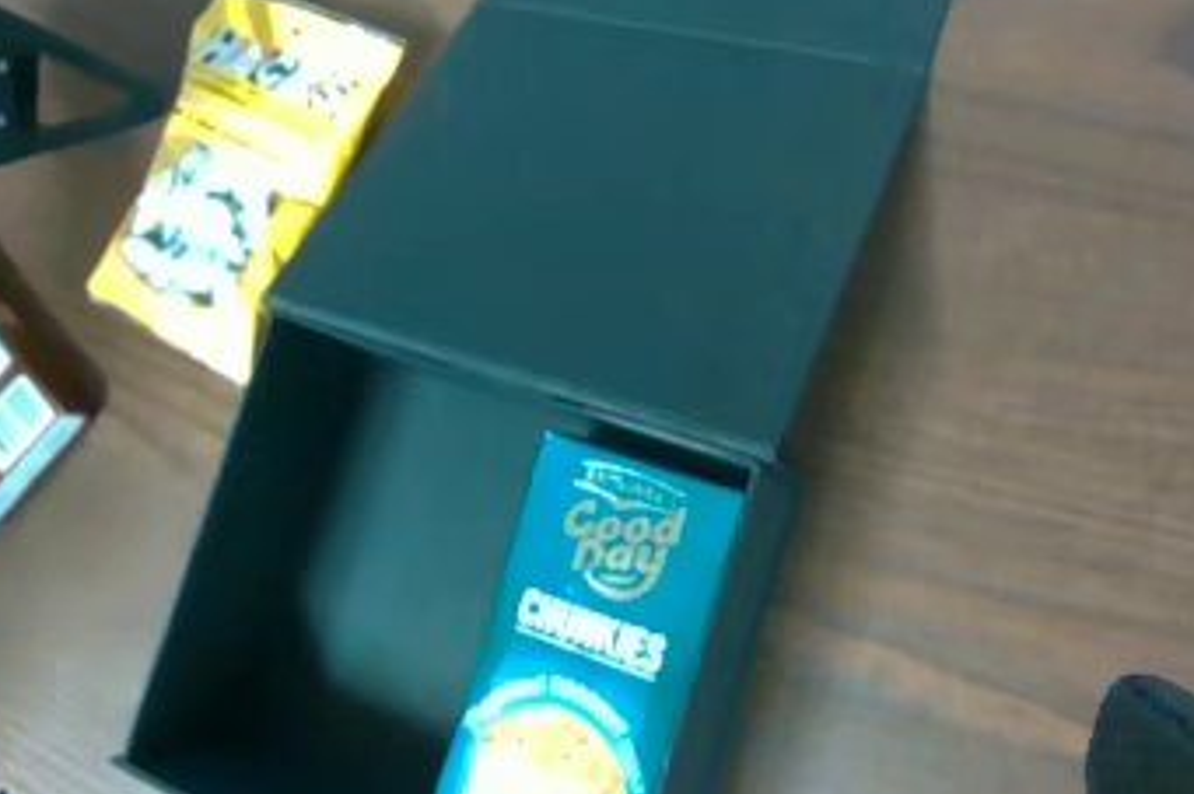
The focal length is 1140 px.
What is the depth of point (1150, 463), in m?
0.385
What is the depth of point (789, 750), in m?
0.410
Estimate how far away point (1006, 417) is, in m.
0.404
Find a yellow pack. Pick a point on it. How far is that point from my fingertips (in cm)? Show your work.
Where the fingertips would meet: pixel (518, 771), depth ~ 9.5 cm
Yellow pack: pixel (288, 75), depth ~ 51.1 cm
Ahead = object depth - fingertip depth = 51.1 - 9.5 = 41.6 cm
Right of the fingertips ~ -10.4 cm
Down from the fingertips ~ -16.1 cm
Distance = sqrt(ahead**2 + right**2 + down**2) = sqrt(41.6**2 + (-10.4)**2 + (-16.1)**2) = 45.8 cm
